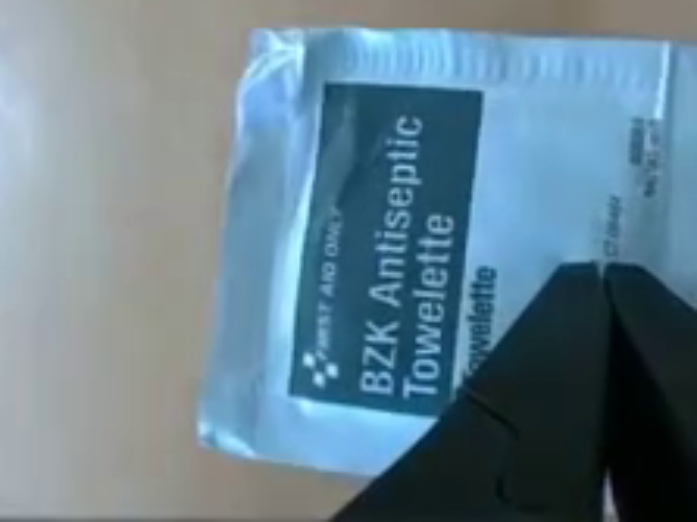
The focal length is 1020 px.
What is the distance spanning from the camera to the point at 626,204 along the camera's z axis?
0.315ft

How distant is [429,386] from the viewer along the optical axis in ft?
0.34

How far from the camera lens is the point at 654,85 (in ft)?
0.31

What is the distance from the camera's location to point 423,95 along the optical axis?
10.2cm

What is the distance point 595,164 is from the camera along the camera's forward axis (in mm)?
96

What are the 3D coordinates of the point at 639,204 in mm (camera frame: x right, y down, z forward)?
(28, -5, 96)

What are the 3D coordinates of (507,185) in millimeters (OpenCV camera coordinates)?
(16, -7, 99)

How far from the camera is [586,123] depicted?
9.6cm

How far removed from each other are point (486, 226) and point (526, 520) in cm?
4.6

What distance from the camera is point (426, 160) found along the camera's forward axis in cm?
10.2

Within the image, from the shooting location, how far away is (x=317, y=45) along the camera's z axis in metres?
0.11

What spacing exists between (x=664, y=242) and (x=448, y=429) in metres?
0.04

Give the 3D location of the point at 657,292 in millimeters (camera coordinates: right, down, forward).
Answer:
(30, 3, 95)

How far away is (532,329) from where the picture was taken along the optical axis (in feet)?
0.29
